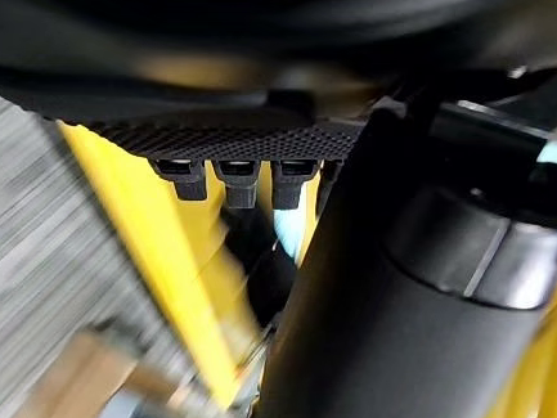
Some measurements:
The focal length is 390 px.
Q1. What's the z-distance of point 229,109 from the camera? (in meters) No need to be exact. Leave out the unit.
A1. 0.06

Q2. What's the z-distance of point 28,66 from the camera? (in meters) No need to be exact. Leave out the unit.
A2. 0.06

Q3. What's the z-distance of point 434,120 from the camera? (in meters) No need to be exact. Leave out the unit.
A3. 0.06

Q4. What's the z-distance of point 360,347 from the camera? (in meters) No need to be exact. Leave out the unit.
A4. 0.06

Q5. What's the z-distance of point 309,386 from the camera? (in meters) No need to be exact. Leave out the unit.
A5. 0.07

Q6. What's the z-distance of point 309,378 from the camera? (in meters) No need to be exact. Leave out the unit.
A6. 0.07

